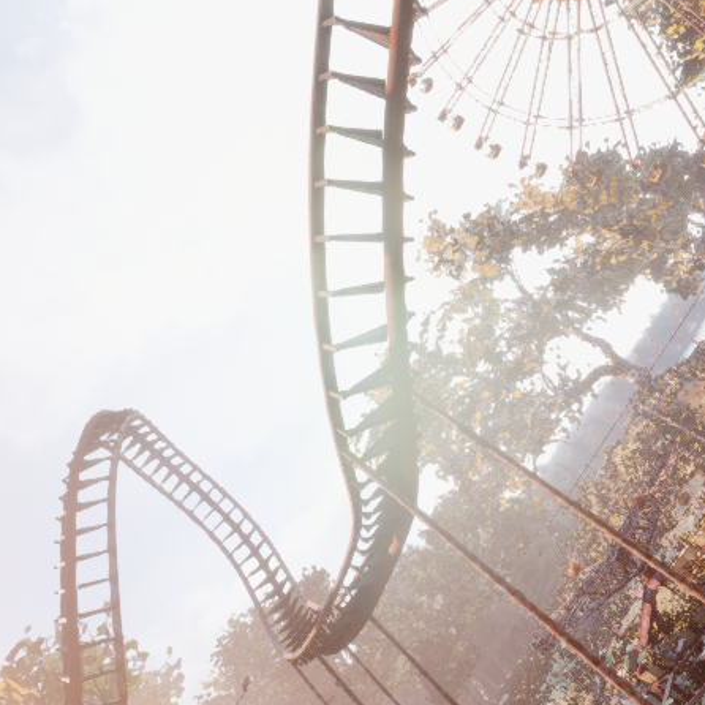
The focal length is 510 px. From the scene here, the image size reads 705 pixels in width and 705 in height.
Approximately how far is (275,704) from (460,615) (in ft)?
115

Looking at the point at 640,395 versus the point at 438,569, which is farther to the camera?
the point at 438,569

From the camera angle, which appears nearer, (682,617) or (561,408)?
(682,617)

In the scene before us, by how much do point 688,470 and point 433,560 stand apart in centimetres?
4326

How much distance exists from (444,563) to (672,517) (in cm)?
4446

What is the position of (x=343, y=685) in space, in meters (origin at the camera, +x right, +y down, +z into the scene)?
(-0.34, 10.11, 16.69)

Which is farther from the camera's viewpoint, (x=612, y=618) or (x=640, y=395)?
(x=640, y=395)

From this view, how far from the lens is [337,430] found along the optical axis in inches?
401

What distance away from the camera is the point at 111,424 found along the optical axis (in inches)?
958

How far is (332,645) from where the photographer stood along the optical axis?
60.6 feet

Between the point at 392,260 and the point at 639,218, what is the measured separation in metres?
68.2

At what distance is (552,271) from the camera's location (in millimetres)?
75534

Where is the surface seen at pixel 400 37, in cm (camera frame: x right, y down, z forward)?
(83, -550, 834)

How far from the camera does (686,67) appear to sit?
46.7 meters

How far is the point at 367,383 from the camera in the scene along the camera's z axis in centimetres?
965

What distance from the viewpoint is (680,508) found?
3952 cm

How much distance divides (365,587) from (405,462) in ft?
23.8

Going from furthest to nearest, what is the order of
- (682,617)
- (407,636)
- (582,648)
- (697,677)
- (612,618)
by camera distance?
(407,636) → (612,618) → (682,617) → (697,677) → (582,648)

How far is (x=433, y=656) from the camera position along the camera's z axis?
57.2m

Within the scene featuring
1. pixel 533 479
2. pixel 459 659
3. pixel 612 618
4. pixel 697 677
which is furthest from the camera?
pixel 459 659

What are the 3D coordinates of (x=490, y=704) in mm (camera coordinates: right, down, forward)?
(14957, 38224, 60923)

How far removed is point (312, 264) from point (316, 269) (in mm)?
123

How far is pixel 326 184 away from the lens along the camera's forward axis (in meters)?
8.39
